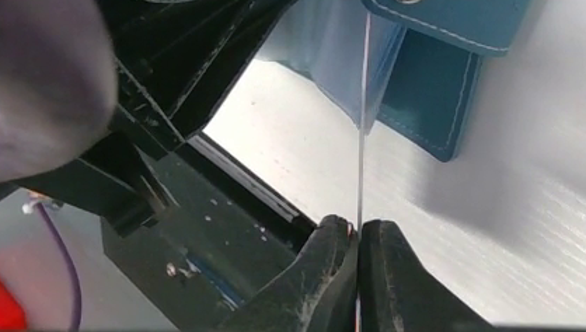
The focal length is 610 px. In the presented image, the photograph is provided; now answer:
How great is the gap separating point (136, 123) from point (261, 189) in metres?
0.138

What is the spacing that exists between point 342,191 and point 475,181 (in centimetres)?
6.3

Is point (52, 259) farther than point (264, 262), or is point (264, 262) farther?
point (52, 259)

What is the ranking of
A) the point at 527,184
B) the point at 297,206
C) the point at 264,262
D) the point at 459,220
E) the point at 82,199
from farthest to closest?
the point at 264,262 > the point at 297,206 > the point at 459,220 > the point at 527,184 > the point at 82,199

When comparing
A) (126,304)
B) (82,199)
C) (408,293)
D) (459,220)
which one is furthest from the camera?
(126,304)

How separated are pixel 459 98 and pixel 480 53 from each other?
0.92 inches

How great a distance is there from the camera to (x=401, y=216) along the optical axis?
216mm

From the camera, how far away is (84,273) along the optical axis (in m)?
0.496

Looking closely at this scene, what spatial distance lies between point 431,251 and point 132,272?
0.869 feet

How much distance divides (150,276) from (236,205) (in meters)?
0.129

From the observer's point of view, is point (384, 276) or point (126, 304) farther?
point (126, 304)

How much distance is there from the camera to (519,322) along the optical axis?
0.193m

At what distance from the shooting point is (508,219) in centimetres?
18.2

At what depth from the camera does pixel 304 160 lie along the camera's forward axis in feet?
0.809

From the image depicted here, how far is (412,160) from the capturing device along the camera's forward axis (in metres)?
0.203

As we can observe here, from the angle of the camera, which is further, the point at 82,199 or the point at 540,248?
the point at 540,248

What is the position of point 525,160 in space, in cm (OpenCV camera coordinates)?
(6.8, -0.2, 17.0)

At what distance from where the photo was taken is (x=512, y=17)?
0.145 m

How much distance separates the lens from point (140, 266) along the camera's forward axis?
1.338ft

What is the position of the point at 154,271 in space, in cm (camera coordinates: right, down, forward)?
(-8.4, 6.6, 39.3)

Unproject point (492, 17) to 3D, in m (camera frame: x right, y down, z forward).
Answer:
(0.050, -0.037, 0.144)

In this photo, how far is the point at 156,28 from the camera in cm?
14.2

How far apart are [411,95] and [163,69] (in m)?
0.077
